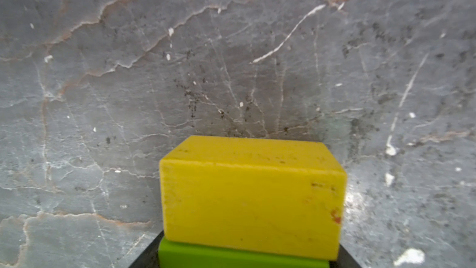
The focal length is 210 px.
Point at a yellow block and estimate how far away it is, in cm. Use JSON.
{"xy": [252, 193], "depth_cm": 6.5}
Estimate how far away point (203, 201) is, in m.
0.067
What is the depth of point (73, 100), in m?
0.099
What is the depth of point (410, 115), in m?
0.081
